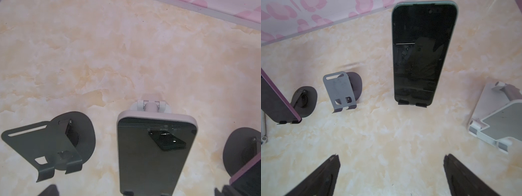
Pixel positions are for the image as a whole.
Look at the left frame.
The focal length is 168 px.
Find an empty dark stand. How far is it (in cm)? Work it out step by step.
Pixel: (52, 149)
Edge pixels: (22, 156), (95, 135)
Span in pixels = √((95 - 22)² + (156 - 135)²) = 76 px
Real span ≈ 9.8 cm
Depth = focal length × real span / span in pixels = 168 × 9.8 / 76 = 21.7 cm
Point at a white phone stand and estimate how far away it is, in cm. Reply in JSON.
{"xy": [151, 105], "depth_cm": 25.1}
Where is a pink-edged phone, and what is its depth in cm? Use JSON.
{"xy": [155, 157], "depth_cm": 17.0}
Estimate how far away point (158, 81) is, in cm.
29.2
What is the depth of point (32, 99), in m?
0.287
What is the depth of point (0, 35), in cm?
32.3
